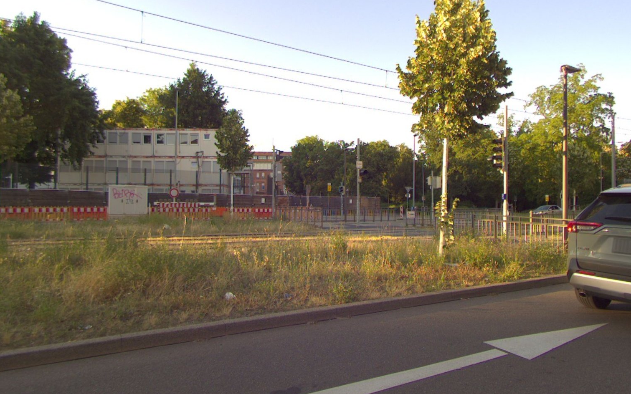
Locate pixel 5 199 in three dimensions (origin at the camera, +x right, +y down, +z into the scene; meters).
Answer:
(-22.11, 0.14, 28.51)

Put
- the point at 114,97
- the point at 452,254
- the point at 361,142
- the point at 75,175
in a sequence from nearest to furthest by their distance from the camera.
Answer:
the point at 452,254 < the point at 75,175 < the point at 114,97 < the point at 361,142

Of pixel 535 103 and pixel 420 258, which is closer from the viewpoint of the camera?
pixel 420 258

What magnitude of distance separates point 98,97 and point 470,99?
3533 cm

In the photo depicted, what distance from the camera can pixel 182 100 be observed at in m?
51.0

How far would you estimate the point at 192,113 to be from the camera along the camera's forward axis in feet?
167

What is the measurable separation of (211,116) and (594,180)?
5757 cm

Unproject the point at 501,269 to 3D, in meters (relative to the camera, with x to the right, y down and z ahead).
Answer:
(3.33, 1.25, 7.53)

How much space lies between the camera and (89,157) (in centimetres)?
4188

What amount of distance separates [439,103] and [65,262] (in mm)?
8416

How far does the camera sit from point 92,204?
2757cm

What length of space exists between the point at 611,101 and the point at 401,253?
68540 millimetres

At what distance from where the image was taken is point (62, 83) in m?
32.4

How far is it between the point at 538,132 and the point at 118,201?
61214mm

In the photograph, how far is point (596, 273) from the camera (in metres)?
5.07

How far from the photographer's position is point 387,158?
52610mm

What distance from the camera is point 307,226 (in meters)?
20.0

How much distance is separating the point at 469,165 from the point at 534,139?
425 inches

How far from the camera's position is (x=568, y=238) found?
5.36m

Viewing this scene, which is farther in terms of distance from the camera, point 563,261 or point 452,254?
point 452,254

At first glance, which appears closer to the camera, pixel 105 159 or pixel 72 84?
pixel 72 84

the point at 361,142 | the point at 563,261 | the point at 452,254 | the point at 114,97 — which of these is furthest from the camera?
the point at 361,142

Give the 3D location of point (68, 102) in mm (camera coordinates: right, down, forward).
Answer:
(-19394, -7153, 31522)
